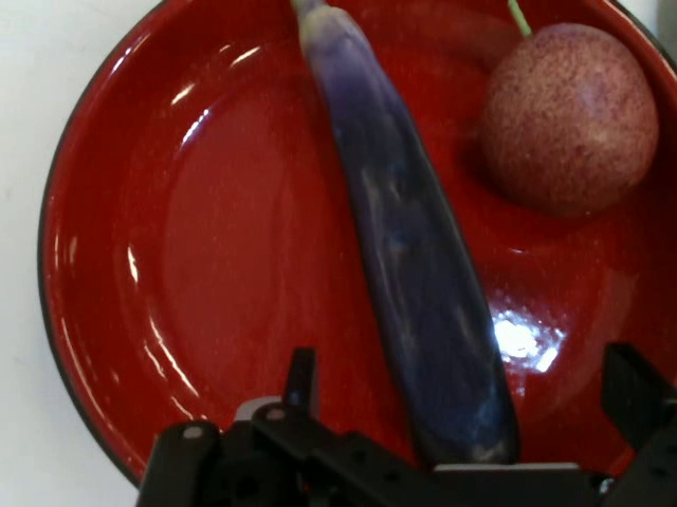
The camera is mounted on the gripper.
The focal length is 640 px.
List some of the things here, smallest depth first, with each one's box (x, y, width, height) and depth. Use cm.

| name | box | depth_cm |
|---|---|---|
| reddish-brown round fruit | [480, 24, 179, 191] | 20.5 |
| purple eggplant | [292, 0, 226, 464] | 20.7 |
| red plate | [39, 0, 638, 481] | 26.7 |

